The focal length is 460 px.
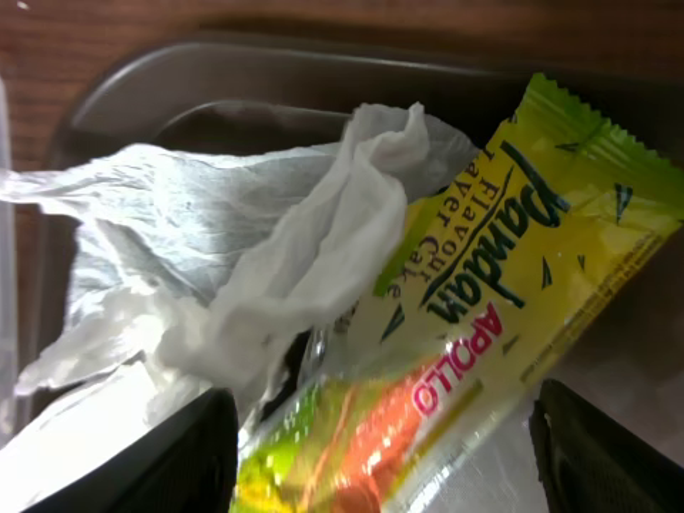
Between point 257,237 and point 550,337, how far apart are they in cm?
7.7

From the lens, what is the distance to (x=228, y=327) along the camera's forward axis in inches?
4.36

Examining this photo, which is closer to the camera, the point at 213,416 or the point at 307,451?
the point at 213,416

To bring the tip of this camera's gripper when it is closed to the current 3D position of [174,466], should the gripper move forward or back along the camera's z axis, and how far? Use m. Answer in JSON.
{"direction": "back", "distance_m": 0.024}

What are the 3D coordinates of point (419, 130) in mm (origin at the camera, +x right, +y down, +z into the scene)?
(18, -29, 106)

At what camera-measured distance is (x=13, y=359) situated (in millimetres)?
153

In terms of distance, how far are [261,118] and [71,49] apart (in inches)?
2.55

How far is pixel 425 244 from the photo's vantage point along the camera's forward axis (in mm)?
108

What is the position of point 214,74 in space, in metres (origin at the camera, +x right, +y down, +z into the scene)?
(-0.036, -0.052, 0.134)

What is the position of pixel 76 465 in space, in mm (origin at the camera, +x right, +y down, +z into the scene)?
(-69, 55, 126)

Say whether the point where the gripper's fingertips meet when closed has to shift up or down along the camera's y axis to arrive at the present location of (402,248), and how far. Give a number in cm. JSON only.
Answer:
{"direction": "up", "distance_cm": 3.6}

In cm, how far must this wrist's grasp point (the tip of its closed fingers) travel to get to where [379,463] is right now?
1.9

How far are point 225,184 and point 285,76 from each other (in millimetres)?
34

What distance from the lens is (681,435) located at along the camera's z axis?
0.112 metres

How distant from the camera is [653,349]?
4.42 inches

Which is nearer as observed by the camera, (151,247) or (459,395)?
(459,395)

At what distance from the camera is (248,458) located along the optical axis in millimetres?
112

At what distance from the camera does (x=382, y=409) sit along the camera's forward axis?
0.105m

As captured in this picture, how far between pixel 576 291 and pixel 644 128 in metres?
0.048

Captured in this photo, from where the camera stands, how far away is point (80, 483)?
61 mm

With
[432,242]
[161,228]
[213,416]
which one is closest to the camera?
[213,416]

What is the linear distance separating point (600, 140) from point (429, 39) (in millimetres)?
52

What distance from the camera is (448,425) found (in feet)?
0.343

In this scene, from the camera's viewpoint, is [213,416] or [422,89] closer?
[213,416]

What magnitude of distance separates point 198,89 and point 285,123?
0.028 metres

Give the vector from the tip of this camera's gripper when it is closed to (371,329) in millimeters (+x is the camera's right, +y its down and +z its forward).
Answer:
(0, -18, 11)

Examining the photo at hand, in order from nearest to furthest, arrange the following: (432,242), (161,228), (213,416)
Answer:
1. (213,416)
2. (432,242)
3. (161,228)
